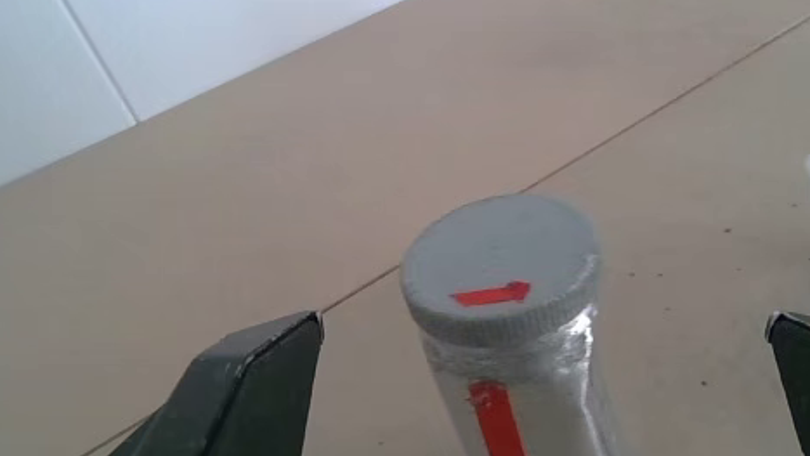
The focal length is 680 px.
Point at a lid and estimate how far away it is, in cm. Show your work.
Location: (503, 271)
Edge pixels: (406, 303), (596, 240)
Apparent span = √((596 - 406)² + (303 - 240)²) = 200 px
Physical span ≈ 4.6 cm
Depth = focal length × physical span / apparent span = 680 × 4.6 / 200 = 15.6 cm
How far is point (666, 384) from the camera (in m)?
0.27
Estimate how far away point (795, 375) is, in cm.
9.8
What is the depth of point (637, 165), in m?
0.39
